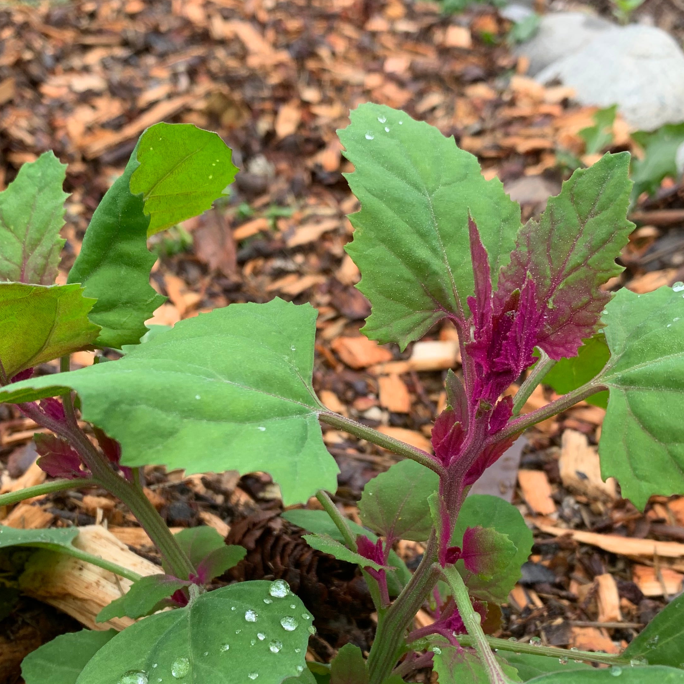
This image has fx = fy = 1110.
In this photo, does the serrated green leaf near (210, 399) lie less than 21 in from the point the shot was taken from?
Yes.
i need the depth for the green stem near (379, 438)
Looks like 25.1 cm.
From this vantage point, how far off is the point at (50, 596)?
It's roughly 33.4 cm from the lens.
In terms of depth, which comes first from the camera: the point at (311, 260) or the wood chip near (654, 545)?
The wood chip near (654, 545) is the nearer one.
